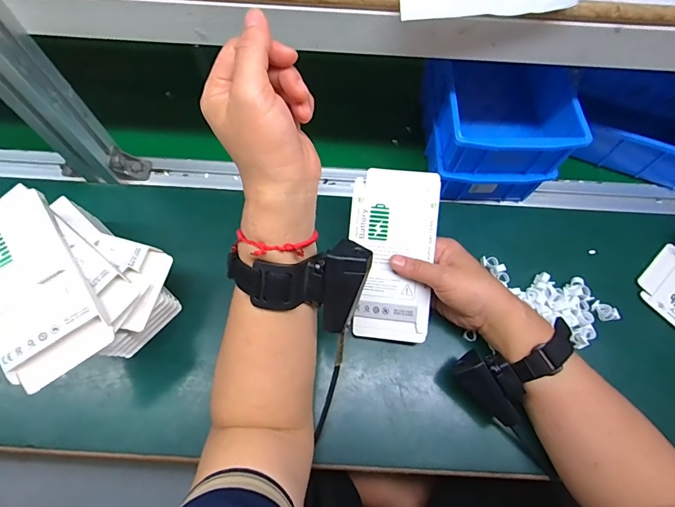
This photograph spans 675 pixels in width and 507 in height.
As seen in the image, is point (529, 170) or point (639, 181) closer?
point (529, 170)

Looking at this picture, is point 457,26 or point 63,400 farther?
point 63,400

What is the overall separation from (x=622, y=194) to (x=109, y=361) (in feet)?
2.05

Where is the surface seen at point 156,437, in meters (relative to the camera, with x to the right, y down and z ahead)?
(-0.176, 0.179, 0.383)

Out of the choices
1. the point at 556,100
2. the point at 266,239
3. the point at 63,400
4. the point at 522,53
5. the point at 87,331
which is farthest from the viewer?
the point at 556,100

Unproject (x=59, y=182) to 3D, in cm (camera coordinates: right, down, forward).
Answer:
(-34.9, -8.9, 49.6)

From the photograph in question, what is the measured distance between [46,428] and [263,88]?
1.258 ft

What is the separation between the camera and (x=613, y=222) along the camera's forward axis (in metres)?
0.48

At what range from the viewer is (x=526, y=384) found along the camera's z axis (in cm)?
36.4

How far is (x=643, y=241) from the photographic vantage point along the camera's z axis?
47.0 cm

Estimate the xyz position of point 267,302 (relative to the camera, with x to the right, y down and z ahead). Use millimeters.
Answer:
(-51, 35, 286)

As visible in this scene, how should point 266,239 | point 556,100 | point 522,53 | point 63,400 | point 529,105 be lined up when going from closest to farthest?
point 266,239
point 522,53
point 63,400
point 556,100
point 529,105

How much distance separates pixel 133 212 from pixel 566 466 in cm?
53.1

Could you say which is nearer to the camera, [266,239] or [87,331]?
[266,239]

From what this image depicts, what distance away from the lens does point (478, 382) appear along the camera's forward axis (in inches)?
14.58

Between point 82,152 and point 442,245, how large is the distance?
398 millimetres

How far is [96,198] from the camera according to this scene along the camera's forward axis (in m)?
0.49

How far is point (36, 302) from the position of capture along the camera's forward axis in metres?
0.31

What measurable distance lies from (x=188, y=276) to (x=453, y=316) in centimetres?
29.3

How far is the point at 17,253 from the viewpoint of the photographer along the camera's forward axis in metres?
0.32

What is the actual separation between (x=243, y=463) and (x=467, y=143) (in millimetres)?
334

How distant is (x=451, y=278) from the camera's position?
37.1cm

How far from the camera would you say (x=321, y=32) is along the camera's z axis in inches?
13.24
